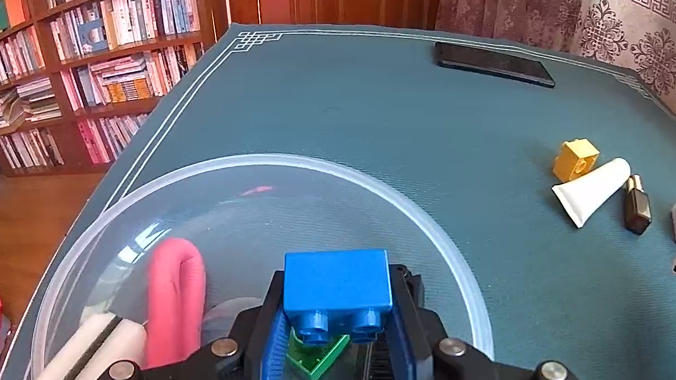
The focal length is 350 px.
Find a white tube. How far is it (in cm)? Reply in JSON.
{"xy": [583, 195], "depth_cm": 21.8}
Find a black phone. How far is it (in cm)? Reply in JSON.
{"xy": [448, 55], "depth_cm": 40.9}
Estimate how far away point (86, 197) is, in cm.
127.9
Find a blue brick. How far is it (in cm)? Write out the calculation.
Location: (335, 292)
Opposite edges: (283, 300), (391, 295)
Apparent span = √((391 − 283)² + (300 − 295)²) = 108 px
True span ≈ 3.1 cm
Depth = focal length × true span / apparent span = 350 × 3.1 / 108 = 10.0 cm
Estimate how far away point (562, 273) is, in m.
0.186
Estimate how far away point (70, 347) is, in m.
0.102
